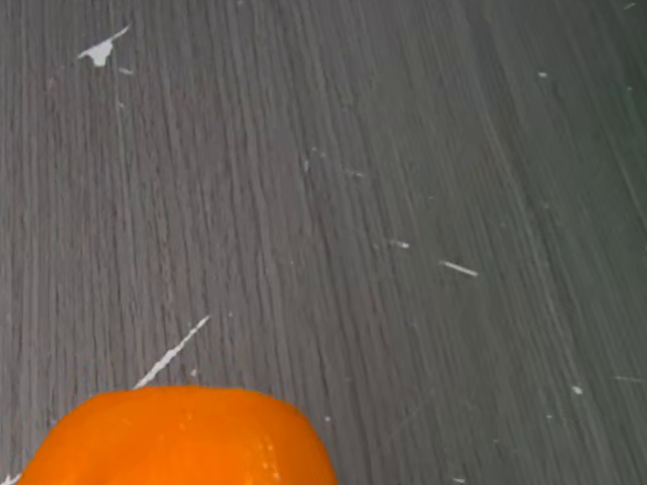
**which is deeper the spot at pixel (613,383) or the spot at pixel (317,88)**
The spot at pixel (317,88).

